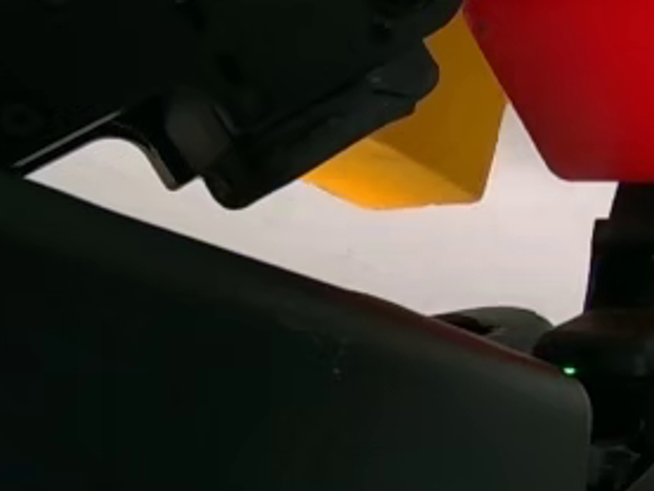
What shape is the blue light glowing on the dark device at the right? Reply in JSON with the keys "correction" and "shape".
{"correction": "the light is green, not blue", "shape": "a small spot"}

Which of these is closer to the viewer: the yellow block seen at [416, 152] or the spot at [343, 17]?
spot at [343, 17]

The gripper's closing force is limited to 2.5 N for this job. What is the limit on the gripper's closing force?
The gripper's closing force is limited to 2.5 N.

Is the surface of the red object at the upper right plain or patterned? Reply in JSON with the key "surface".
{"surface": "plain"}

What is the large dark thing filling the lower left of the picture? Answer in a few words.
a dark, smooth panel-like part

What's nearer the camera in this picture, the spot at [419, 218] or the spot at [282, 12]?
spot at [282, 12]

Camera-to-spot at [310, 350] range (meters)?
0.070

